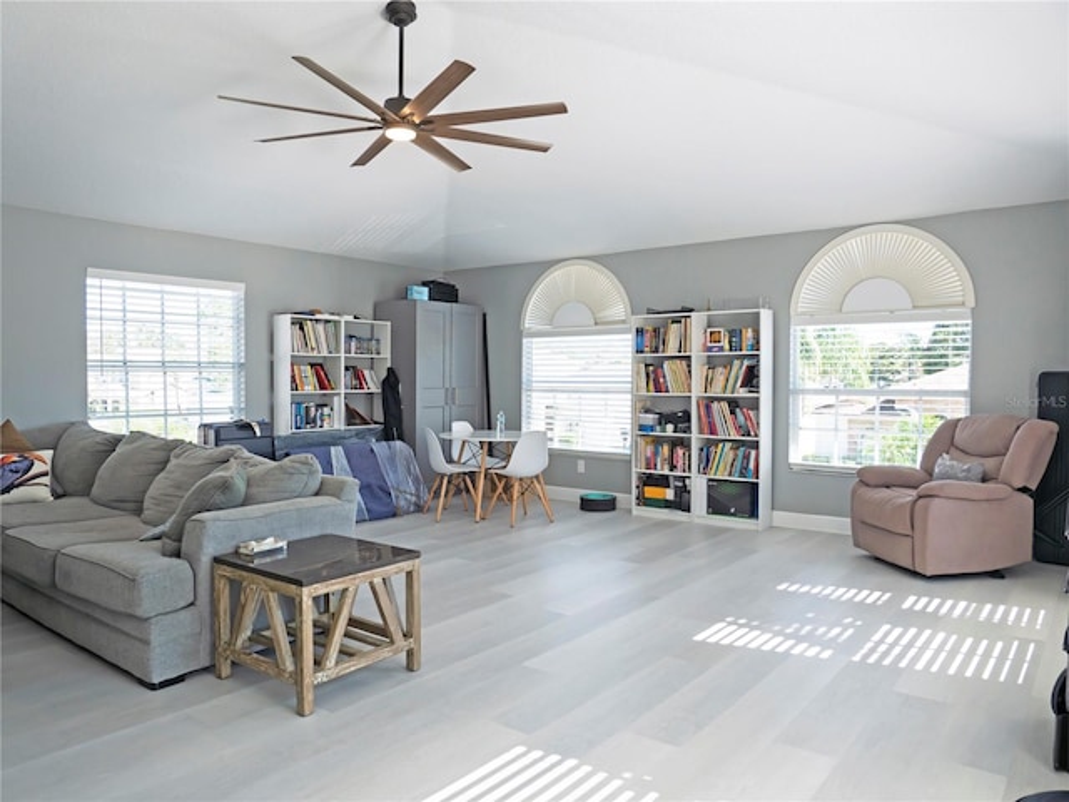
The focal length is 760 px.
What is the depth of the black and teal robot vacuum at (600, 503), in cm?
723.8
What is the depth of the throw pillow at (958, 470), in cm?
518.0
